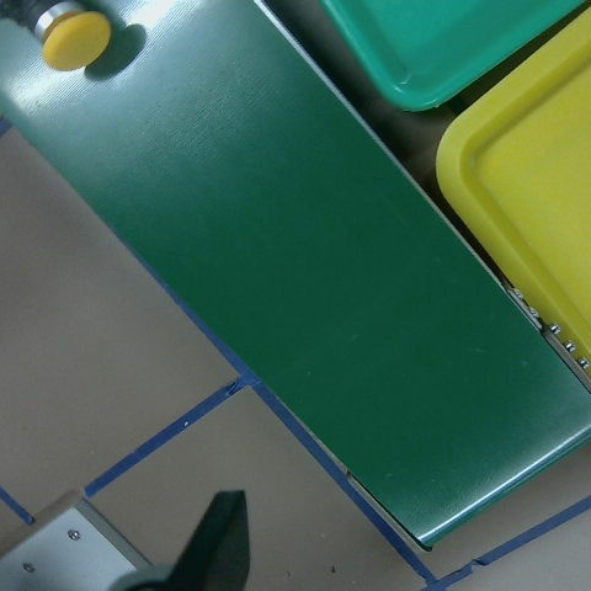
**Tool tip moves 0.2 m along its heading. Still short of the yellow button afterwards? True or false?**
false

